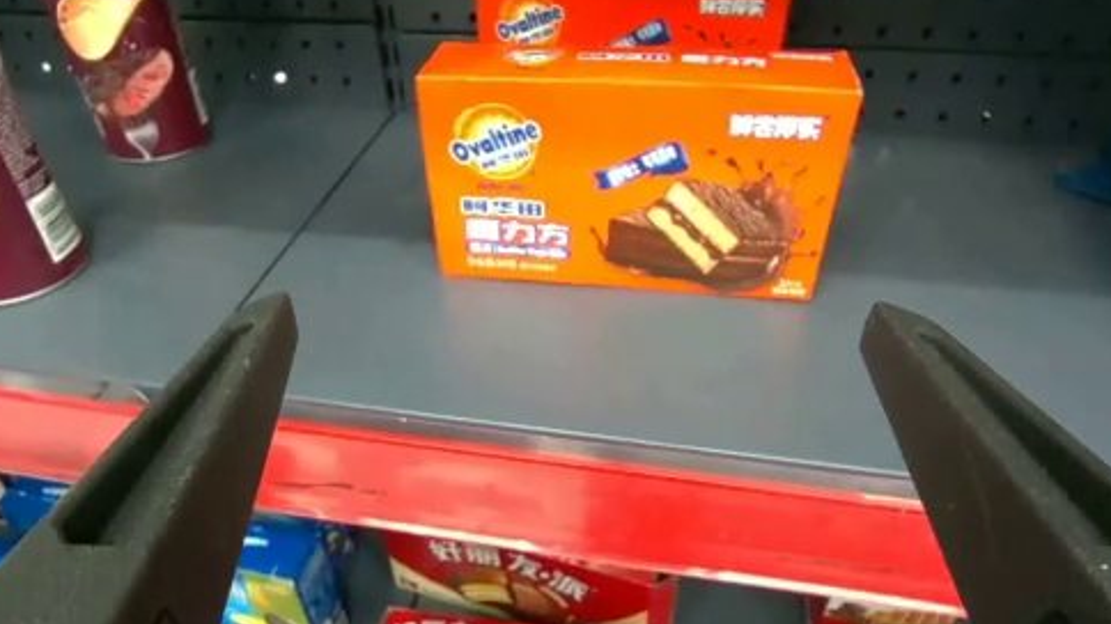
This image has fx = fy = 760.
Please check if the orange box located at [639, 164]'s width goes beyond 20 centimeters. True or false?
False

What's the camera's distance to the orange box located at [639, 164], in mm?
Approximately 325 millimeters.

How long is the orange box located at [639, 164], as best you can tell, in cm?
17.9 centimeters, roughly.

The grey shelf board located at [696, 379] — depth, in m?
Around 0.313 meters.

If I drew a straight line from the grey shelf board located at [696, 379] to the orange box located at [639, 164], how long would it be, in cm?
About 9.5 centimeters.

